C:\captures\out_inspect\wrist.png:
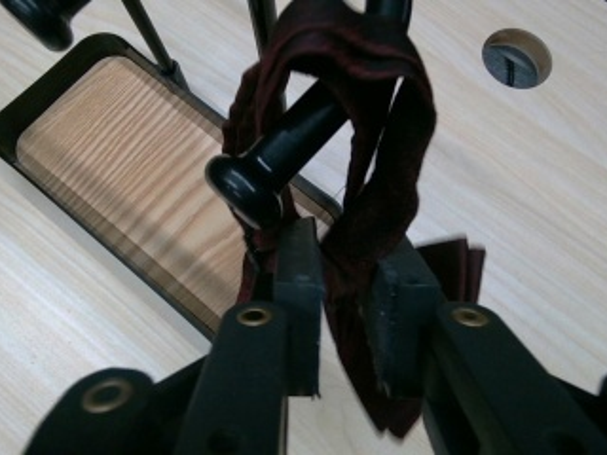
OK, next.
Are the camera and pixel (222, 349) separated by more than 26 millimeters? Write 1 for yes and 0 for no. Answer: 1
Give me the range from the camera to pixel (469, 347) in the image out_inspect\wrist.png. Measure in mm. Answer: 64 millimeters
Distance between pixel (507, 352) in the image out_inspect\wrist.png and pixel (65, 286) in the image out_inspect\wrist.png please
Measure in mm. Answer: 250 millimeters
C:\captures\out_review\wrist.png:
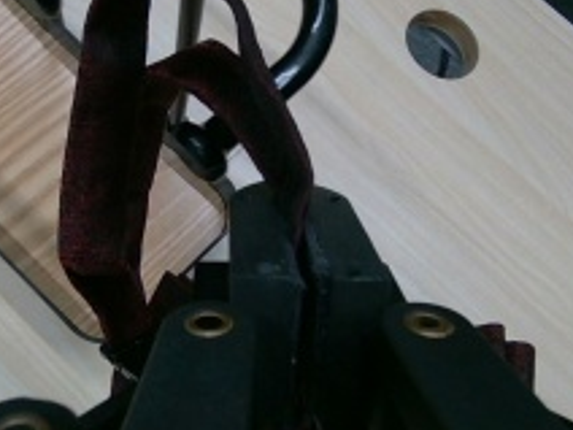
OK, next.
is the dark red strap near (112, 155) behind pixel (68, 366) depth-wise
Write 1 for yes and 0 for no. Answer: 0
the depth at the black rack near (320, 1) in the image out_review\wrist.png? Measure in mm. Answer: 118 millimeters
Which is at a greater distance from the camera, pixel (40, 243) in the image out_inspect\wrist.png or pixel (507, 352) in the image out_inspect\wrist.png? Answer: pixel (40, 243) in the image out_inspect\wrist.png
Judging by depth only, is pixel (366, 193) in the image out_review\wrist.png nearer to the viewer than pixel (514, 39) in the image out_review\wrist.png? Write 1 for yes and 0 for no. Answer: 1
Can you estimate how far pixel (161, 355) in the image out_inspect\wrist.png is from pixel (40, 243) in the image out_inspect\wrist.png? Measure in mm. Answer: 103 millimeters
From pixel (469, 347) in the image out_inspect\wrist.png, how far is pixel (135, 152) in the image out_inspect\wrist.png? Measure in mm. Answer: 242 millimeters
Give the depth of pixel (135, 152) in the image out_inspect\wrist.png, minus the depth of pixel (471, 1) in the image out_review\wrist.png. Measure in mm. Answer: -135 millimeters
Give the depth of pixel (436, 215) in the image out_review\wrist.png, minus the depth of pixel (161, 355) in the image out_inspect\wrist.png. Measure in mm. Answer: 109 millimeters
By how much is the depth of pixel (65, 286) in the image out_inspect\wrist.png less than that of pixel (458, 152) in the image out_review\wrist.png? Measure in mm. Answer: 115 millimeters
